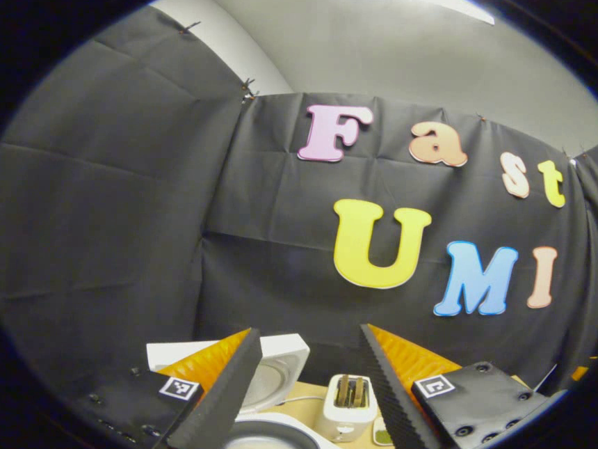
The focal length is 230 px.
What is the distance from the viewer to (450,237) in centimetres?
67.8

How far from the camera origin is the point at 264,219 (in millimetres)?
842

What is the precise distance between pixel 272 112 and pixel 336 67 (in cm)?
158.9

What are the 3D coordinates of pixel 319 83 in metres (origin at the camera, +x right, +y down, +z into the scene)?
(0.216, -1.855, 2.068)

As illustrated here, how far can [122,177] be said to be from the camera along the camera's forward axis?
0.521m

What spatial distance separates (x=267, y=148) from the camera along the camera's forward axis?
915 mm

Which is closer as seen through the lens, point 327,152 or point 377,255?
point 377,255

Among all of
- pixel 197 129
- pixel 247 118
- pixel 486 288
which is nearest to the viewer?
pixel 486 288

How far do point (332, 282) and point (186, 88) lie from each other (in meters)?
1.046

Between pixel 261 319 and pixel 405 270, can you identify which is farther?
pixel 261 319

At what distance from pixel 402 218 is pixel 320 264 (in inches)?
13.88

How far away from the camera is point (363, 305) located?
714 millimetres

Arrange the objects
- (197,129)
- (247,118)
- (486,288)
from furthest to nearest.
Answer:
(247,118) > (197,129) > (486,288)

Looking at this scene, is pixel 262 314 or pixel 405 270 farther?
pixel 262 314

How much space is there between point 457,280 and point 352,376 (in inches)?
20.99

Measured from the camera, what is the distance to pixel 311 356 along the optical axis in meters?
0.717

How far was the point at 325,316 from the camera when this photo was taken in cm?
73.4

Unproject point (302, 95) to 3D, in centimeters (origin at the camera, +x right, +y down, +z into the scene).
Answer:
(1.3, -74.2, 94.4)

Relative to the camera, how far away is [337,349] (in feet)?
2.306

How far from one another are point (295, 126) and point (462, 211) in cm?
81.1

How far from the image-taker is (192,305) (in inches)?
31.15

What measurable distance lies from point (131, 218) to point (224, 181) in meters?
0.445

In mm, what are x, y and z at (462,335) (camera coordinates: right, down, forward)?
(642, 489, 587)
